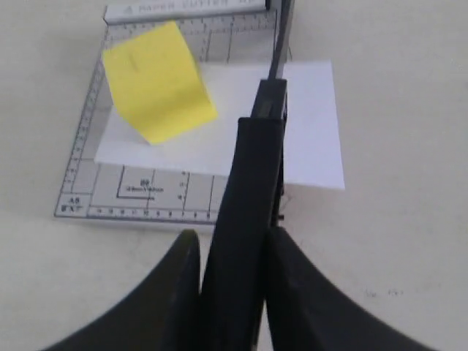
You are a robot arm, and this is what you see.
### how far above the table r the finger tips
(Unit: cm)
16.3cm

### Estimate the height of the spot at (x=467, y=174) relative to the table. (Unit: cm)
0.0cm

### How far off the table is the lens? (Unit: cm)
28.2cm

